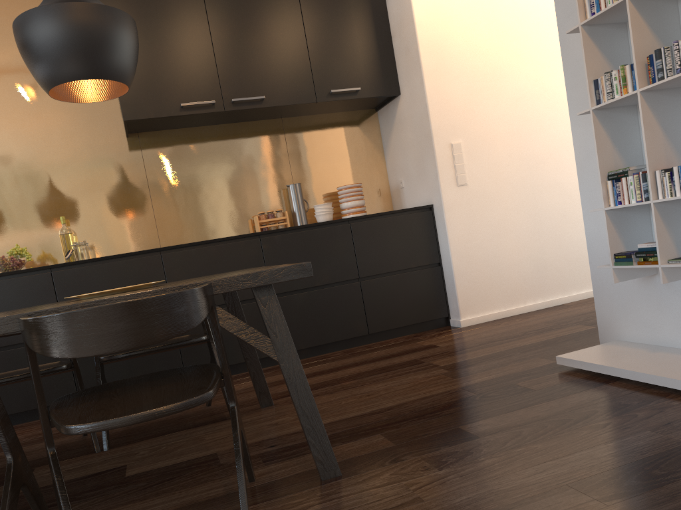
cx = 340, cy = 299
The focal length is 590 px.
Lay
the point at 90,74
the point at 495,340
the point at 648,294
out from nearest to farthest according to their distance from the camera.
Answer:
1. the point at 90,74
2. the point at 648,294
3. the point at 495,340

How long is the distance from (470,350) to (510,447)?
1.51 m

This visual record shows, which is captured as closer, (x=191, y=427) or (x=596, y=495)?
(x=596, y=495)

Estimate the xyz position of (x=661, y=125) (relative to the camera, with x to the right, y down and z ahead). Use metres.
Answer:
(1.16, -0.63, 2.13)

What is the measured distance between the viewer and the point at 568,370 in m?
2.59

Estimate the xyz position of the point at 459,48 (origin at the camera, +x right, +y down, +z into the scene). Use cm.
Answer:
(82, -173, 406)

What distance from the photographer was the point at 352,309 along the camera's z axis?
13.2 ft

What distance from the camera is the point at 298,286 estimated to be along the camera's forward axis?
3913 mm

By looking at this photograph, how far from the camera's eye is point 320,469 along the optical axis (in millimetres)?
1833

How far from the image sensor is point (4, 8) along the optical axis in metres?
3.95

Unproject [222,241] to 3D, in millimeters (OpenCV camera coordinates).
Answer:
(-757, -371, 3770)

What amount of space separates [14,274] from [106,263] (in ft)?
1.65

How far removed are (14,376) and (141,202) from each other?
82.8 inches

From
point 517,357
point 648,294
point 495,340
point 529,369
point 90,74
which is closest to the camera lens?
point 90,74

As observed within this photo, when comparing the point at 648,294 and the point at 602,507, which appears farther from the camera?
the point at 648,294

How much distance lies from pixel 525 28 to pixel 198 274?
2.89 metres

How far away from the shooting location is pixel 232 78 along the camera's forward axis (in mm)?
3957

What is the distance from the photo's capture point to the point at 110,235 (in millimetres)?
4201

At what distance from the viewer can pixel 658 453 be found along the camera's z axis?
162 cm

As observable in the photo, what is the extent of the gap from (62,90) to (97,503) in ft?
4.96

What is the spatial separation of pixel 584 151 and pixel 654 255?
750 millimetres

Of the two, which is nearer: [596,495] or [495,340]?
[596,495]

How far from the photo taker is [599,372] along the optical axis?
94.2 inches
